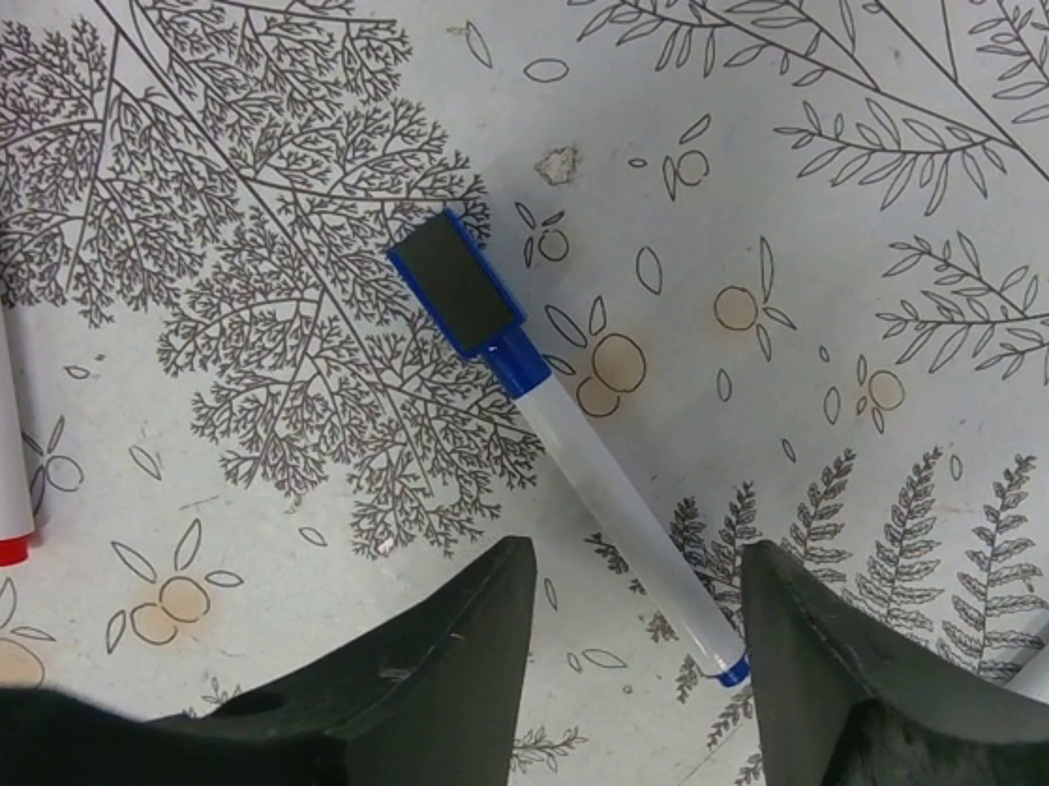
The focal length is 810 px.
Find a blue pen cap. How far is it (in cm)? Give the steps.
Pixel: (436, 257)
Edge pixels: (415, 228), (530, 387)
Apparent size = √((530 − 415)² + (387 − 228)²) = 196 px
Actual size ≈ 3.2 cm
Depth = focal length × actual size / apparent size = 810 × 3.2 / 196 = 13.2 cm
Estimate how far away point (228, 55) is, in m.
0.14
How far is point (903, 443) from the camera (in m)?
0.16
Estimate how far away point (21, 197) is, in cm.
13.8
